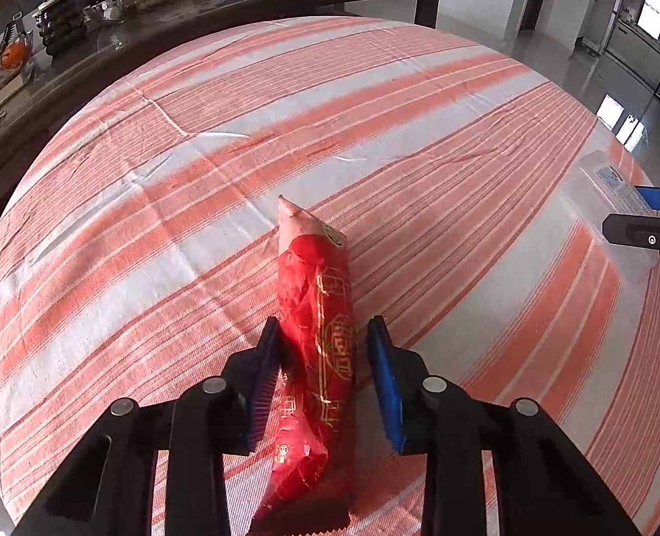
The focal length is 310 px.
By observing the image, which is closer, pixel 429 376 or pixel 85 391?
pixel 429 376

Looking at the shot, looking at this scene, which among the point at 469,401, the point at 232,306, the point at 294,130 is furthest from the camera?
the point at 294,130

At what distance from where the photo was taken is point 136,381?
0.377 feet

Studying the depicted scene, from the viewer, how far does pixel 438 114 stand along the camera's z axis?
21.3 centimetres

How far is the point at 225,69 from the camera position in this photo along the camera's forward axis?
0.820ft

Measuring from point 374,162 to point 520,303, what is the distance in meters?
0.117

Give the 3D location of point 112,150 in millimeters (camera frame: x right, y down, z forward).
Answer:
(-174, -92, 192)

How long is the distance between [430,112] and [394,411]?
22.2 centimetres

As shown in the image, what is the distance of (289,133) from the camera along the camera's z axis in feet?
0.640

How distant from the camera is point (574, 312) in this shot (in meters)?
0.134

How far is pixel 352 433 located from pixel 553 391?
4.00 inches

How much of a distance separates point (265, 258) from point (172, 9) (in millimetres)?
523

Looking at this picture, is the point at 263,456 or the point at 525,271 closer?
the point at 263,456

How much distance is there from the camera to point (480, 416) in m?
0.068

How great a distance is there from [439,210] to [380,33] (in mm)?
296

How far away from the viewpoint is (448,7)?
1702 millimetres

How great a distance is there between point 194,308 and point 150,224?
0.063 meters

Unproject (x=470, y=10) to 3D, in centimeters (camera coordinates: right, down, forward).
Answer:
(109.7, -195.2, 159.6)

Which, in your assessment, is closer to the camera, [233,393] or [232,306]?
[233,393]

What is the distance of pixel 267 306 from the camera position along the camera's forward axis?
136mm

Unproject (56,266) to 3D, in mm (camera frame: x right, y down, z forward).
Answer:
(-171, 2, 140)

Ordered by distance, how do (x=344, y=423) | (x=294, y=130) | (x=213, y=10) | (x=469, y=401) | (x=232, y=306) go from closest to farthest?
(x=469, y=401) < (x=344, y=423) < (x=232, y=306) < (x=294, y=130) < (x=213, y=10)

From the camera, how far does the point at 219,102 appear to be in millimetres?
217
